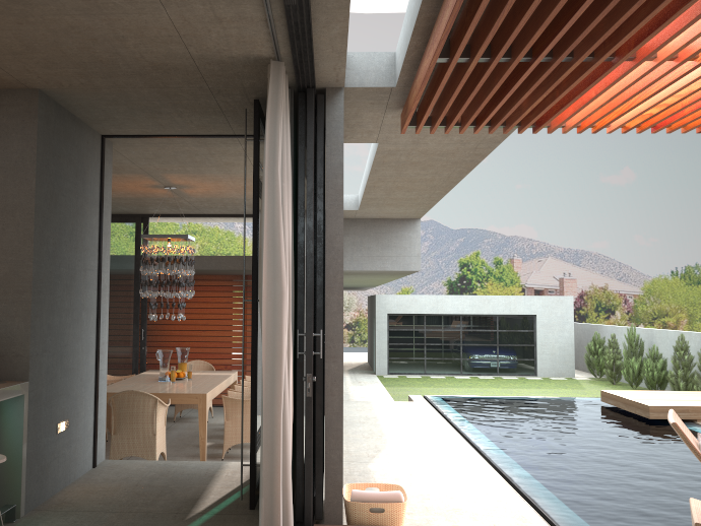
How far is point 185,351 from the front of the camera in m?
50.8

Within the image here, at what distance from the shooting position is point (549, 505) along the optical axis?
8.27 metres

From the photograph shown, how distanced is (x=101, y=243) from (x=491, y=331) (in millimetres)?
25022

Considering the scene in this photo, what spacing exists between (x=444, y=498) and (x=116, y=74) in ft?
16.1

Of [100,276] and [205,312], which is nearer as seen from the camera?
[100,276]

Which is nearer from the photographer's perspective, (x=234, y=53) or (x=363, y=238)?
(x=234, y=53)

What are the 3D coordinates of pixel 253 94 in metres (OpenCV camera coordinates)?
(-0.70, -1.22, 6.42)

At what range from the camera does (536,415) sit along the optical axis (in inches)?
585

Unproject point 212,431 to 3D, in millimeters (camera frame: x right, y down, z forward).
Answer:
(-1876, 2285, 12226)

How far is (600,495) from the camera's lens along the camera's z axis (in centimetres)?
875

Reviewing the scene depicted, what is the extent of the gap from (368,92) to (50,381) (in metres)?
3.15

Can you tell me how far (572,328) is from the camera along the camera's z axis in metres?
31.7

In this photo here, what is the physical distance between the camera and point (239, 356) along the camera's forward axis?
18770 millimetres

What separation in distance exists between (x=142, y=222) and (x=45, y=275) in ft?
29.3

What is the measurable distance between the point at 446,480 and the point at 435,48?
18.6ft

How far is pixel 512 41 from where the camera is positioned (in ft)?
14.7

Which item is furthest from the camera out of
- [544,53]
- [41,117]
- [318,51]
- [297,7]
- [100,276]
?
[100,276]

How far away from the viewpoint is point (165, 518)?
6052 millimetres

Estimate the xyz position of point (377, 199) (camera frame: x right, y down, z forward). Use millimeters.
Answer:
(385, -920, 12993)

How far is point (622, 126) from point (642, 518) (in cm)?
338

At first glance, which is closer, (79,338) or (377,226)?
(79,338)

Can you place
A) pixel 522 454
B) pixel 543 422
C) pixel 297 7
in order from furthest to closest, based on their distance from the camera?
1. pixel 543 422
2. pixel 522 454
3. pixel 297 7

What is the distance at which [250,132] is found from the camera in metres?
7.85
